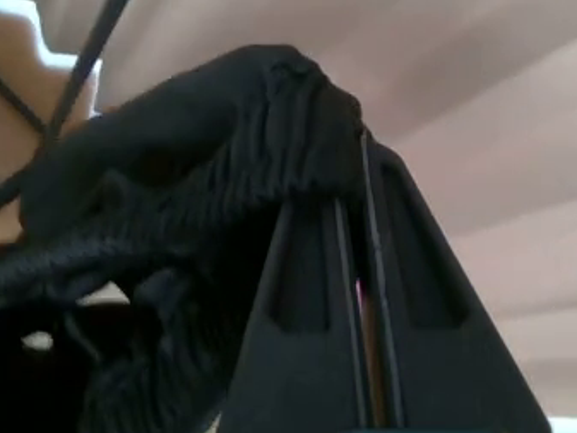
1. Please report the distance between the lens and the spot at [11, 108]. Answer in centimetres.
about 118 centimetres
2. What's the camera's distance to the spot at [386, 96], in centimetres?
about 76 centimetres
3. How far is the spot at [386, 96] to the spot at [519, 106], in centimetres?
about 19 centimetres
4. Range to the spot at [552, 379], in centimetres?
about 97 centimetres
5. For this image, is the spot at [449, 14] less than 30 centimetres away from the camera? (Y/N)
N
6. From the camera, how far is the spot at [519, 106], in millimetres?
about 637 millimetres
